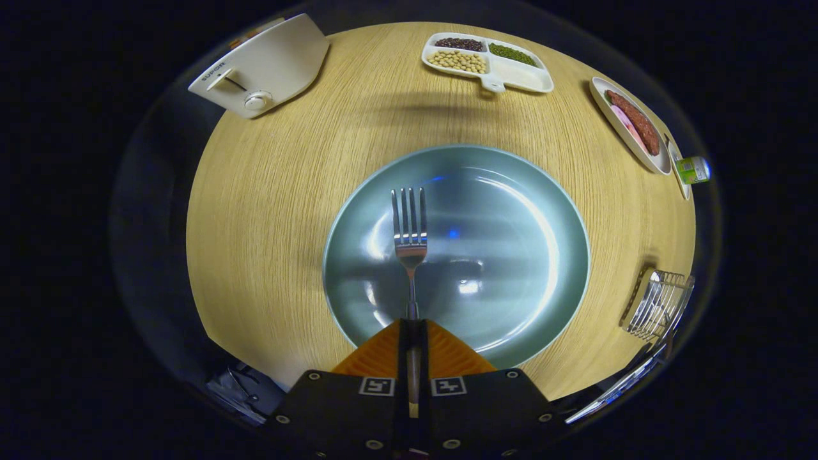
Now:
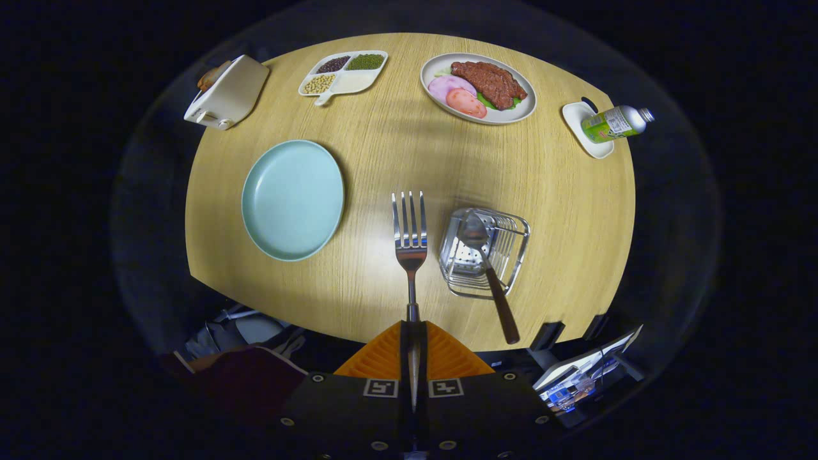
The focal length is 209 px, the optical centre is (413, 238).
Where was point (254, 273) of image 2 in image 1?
hidden
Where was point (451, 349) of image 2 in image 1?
on the gripper
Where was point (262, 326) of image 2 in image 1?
hidden
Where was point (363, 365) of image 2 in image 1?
on the gripper
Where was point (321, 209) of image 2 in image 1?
[528, 289]
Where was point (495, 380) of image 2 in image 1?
on the gripper
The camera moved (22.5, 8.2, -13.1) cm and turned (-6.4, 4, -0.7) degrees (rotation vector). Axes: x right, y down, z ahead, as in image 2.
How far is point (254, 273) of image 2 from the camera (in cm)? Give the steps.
Same point in image 1: hidden, so can't triangulate
Estimated depth: about 32.3 cm
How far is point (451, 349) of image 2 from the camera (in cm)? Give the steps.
Same point in image 1: it moves with the camera, so can't triangulate
Estimated depth: about 9.8 cm
